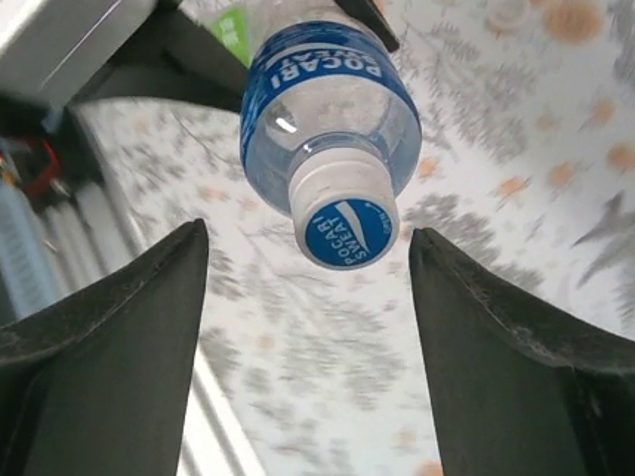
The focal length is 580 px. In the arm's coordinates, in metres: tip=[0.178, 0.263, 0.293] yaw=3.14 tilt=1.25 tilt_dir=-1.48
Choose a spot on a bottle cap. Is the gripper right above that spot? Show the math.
Bottle cap: pixel (345, 228)
Going straight down, the gripper lands at: (318, 246)
Offset right in the image ~ 0.007 m
Offset up in the image ~ 0.005 m
Image right, in the arm's axes = (cos(yaw), sin(yaw)) = (cos(3.14), sin(3.14)) = (-1.000, 0.002)
Image up, in the arm's axes = (-sin(yaw), cos(yaw)) = (-0.002, -1.000)
Move = offset right * image right + offset up * image up = 0.007 * (-1.000, 0.002) + 0.005 * (-0.002, -1.000) = (-0.007, -0.005) m
New position = tip + move = (0.178, 0.263) + (-0.007, -0.005) = (0.171, 0.258) m
Distance to move = sqrt((-0.007)**2 + (-0.005)**2) = 0.009 m
Lined up (within 0.02 m)? 0.009 < 0.02, so yes
